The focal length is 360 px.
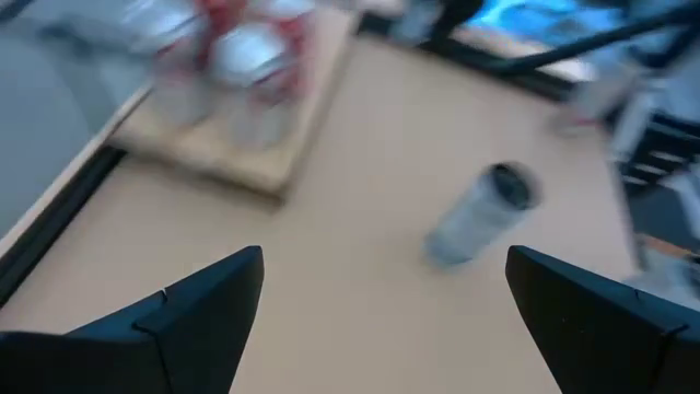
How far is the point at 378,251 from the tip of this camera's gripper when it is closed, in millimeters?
327

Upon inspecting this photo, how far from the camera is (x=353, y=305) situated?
38.6 centimetres

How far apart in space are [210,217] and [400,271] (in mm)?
229

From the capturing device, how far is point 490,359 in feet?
1.300

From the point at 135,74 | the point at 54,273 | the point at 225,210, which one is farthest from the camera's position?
the point at 135,74

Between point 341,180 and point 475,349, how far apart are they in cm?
26.0

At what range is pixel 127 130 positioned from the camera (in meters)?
0.381

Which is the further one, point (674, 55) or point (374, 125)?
point (674, 55)

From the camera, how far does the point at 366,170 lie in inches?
19.47

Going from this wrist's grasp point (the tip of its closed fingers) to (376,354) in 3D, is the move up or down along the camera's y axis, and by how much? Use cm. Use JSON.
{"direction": "down", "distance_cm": 13.9}

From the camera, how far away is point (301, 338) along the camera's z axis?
35.2 cm

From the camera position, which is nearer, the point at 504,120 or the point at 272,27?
the point at 272,27

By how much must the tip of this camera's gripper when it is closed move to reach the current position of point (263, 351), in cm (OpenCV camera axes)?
(-9.6, 12.5, 22.6)

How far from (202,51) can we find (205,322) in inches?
13.71

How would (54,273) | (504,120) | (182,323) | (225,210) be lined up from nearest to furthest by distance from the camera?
(182,323) → (54,273) → (225,210) → (504,120)

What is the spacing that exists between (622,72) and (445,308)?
478mm

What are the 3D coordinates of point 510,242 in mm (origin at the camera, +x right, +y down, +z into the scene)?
(219, 59, 494)

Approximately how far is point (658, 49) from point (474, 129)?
1.309 feet

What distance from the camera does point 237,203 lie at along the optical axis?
41.5 centimetres

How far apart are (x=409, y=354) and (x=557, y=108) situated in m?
0.586

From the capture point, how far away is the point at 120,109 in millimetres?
388

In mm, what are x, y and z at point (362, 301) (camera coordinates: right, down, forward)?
(10, 111, 391)

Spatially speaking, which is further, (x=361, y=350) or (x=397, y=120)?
(x=397, y=120)

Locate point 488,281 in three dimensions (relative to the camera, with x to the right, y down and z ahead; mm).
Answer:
(173, 104, 451)

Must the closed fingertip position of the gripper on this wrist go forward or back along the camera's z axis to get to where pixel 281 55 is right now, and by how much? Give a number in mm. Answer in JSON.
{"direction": "forward", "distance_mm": 220}

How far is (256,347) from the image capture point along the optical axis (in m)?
0.336

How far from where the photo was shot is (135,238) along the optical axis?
36.0 centimetres
